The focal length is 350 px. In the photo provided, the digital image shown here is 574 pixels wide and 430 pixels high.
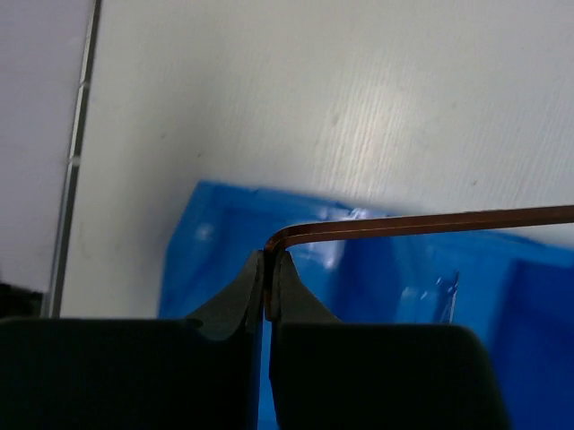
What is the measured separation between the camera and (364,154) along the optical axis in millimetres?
304

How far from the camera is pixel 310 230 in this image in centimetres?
14.6

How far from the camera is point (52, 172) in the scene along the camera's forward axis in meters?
0.30

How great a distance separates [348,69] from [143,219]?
0.22 m

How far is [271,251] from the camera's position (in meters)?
0.14

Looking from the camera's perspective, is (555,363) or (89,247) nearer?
(555,363)

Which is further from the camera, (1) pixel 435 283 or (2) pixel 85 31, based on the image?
(2) pixel 85 31

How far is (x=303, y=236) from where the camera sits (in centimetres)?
14.6

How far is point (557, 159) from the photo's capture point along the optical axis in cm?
30.6

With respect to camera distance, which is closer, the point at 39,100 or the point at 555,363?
the point at 555,363

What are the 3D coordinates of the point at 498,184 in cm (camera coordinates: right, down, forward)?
(18.7, -3.1, 30.9)

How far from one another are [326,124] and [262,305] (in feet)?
0.78

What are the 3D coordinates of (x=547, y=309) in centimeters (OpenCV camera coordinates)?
(21.3, 7.3, 28.4)

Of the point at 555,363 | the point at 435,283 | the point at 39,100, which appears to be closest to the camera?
the point at 435,283

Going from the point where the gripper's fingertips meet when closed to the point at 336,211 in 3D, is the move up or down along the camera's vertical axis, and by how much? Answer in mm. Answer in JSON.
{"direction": "up", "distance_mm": 23}

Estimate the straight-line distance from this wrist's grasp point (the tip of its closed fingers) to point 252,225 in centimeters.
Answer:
16.3

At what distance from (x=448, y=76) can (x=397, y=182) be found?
97 millimetres

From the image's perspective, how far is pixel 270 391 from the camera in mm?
60

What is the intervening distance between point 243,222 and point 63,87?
0.618 ft

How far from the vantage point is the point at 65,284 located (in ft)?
1.05

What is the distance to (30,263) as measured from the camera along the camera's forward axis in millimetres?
315

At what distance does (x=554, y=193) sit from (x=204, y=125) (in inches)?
12.43

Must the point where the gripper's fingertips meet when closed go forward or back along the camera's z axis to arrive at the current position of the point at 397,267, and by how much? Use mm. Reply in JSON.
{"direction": "forward", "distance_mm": 72}

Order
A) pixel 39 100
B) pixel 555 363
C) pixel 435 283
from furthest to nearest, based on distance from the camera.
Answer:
pixel 39 100, pixel 555 363, pixel 435 283

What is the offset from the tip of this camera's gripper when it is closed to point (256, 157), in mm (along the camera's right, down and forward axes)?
(-21, -71, 155)

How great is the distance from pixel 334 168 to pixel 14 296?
0.32 m

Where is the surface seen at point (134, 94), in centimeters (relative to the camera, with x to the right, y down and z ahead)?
(-12.9, -10.6, 29.5)
